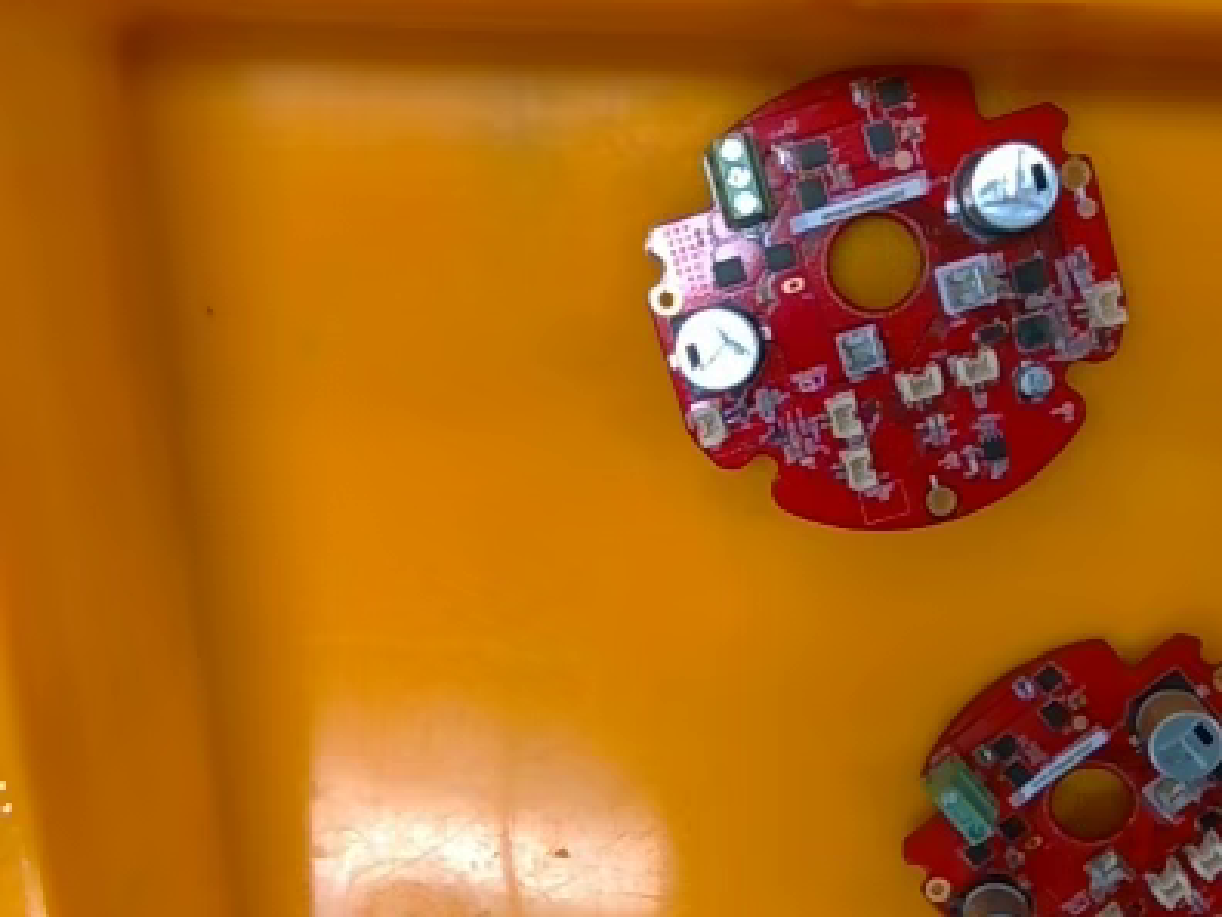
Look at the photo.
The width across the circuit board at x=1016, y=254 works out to 3.6 inches.
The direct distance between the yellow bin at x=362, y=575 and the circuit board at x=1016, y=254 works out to 6.2 inches.
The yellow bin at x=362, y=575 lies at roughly 10.8 inches from the camera.
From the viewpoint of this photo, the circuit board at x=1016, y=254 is 9.4 inches away.
